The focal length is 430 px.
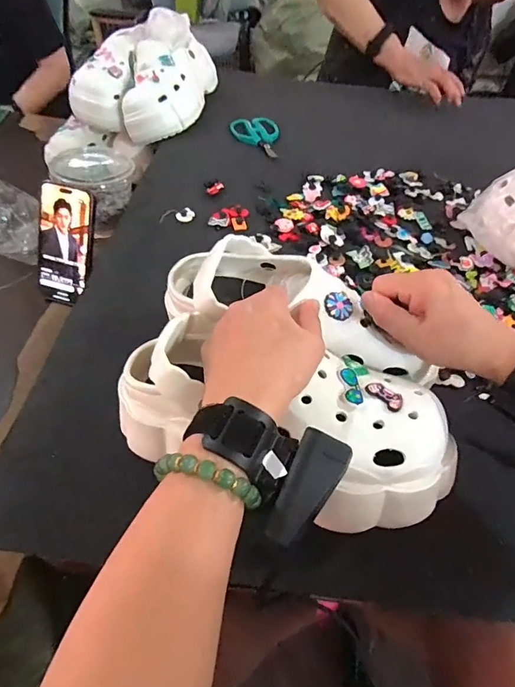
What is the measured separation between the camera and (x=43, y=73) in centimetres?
110.1

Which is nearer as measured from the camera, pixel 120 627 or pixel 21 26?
pixel 120 627

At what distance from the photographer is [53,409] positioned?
0.420 meters

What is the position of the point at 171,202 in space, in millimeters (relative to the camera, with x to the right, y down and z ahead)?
(-123, -203, 613)

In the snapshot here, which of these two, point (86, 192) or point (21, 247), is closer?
point (86, 192)

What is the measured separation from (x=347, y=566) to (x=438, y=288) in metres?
0.387

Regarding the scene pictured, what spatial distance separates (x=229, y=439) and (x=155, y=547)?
6.6cm

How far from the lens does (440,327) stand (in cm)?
32.5

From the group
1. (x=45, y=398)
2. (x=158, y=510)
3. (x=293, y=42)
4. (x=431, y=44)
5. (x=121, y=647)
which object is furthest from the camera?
(x=293, y=42)

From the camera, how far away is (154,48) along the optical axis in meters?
0.715

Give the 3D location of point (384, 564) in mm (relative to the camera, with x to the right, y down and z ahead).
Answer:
(158, 275, 528)

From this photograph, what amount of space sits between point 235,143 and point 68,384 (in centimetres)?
50.2

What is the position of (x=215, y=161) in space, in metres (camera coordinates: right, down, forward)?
(-0.067, -0.289, 0.680)

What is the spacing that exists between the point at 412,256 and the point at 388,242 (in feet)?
0.135

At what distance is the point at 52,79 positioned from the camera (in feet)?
3.624

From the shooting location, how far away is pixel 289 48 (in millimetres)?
1846

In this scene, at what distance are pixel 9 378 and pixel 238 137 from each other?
0.523 metres

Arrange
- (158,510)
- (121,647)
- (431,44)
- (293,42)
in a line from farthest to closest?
(293,42)
(431,44)
(158,510)
(121,647)

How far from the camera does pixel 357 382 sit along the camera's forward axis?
12.87 inches

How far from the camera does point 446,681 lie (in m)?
0.459

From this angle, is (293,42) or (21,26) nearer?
(21,26)

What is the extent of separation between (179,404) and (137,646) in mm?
145

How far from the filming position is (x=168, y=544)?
0.217 metres
